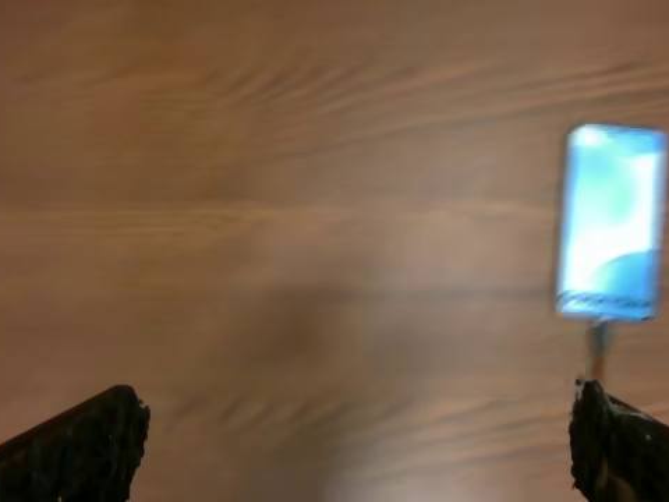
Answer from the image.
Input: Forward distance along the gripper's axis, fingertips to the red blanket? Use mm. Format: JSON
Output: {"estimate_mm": null}
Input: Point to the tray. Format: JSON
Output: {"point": null}
